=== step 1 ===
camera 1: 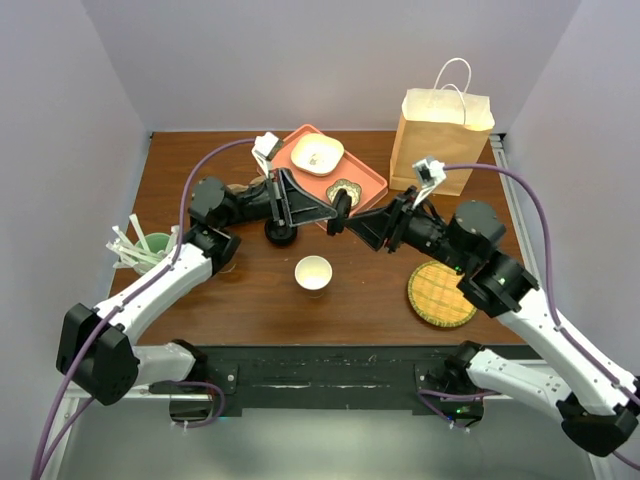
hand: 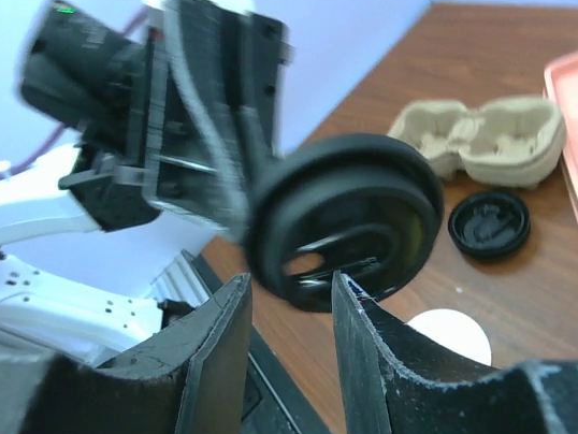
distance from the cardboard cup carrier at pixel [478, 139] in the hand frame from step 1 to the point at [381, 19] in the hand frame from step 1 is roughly 46 centimetres
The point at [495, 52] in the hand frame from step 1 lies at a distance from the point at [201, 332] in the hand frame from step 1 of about 76 centimetres.
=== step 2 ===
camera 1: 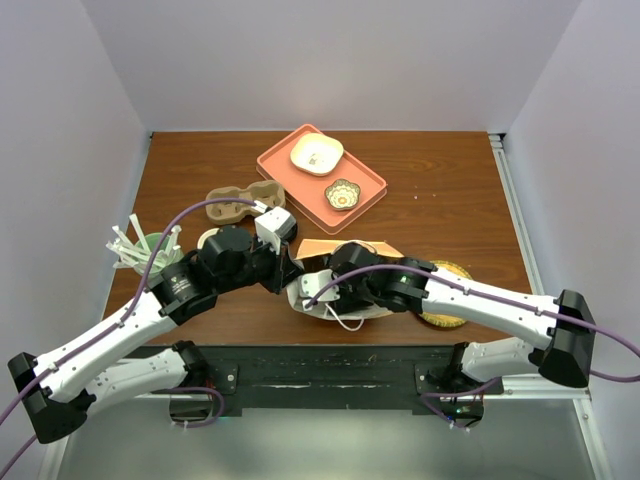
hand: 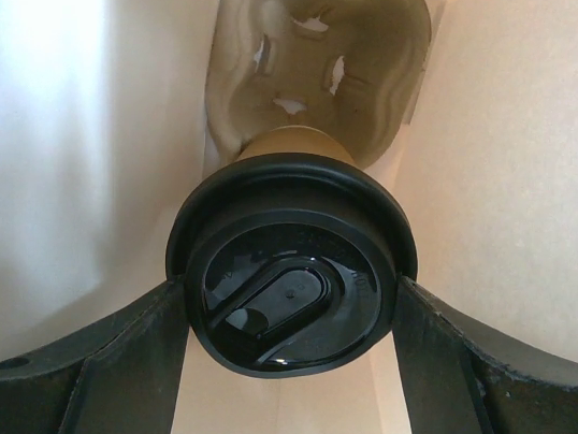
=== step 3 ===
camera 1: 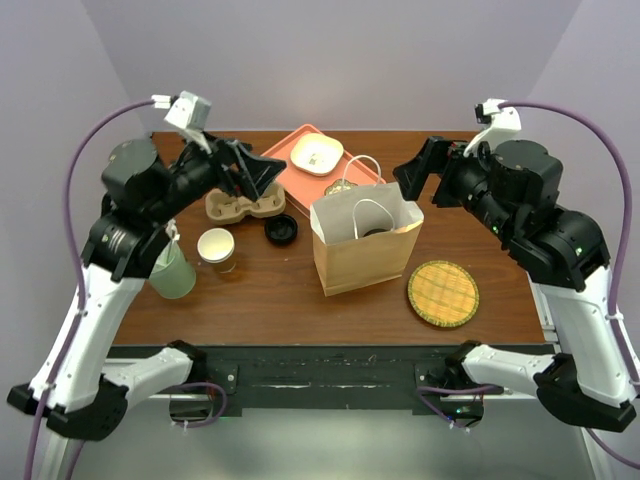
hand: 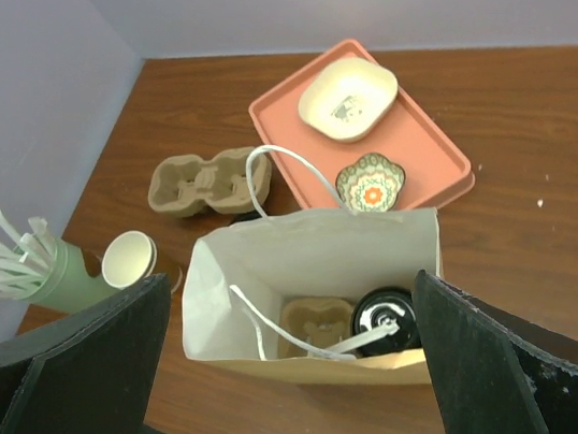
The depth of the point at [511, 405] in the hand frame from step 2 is 6 centimetres.
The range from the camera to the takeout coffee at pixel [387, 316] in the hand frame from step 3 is 44 centimetres.
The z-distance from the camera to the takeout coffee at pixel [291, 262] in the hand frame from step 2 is 13 centimetres.
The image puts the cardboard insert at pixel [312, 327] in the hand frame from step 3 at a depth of 58 centimetres.
